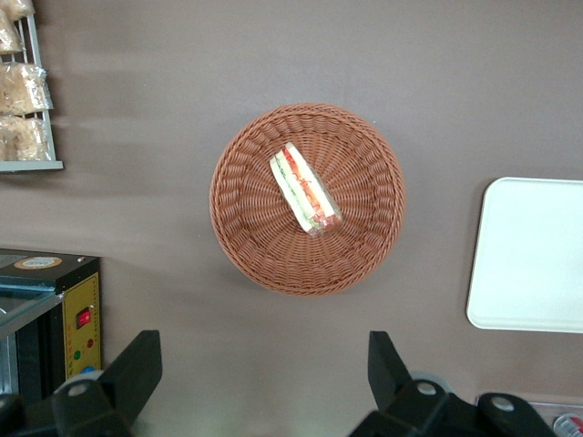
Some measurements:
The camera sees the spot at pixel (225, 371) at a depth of 65.0 cm.
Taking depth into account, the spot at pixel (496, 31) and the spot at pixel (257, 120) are 38.9 cm apart.
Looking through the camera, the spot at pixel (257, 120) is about 50.9 cm away.
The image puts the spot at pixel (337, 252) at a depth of 58.8 cm.
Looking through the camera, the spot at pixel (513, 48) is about 53.9 cm away.
